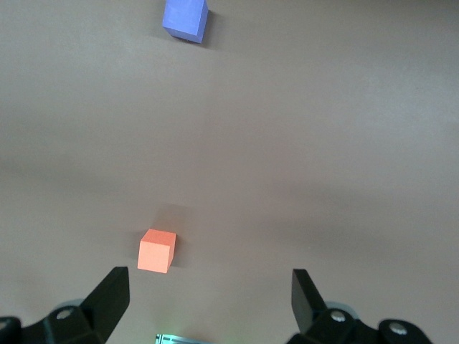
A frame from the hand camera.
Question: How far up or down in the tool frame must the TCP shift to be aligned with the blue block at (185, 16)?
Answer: It's 11.0 in up in the gripper's frame.

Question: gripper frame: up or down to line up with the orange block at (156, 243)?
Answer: It's down in the gripper's frame.

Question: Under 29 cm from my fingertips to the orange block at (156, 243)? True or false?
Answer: False

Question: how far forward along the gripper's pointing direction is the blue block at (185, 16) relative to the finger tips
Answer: It's 12.6 in.

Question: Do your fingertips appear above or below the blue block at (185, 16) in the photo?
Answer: In the photo, the fingertips are below the blue block at (185, 16).

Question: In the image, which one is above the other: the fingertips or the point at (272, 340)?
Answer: In the image, the fingertips are above the point at (272, 340).

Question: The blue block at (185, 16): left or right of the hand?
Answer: Looks like left.

